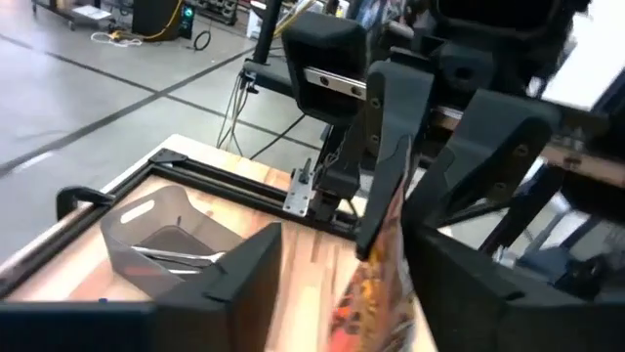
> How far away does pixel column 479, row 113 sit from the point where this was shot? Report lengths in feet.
0.4
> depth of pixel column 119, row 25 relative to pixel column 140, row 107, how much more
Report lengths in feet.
4.5
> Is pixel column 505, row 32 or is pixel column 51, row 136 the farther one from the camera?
pixel column 51, row 136
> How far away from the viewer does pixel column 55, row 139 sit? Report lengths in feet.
6.4
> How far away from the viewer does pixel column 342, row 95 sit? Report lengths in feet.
0.6
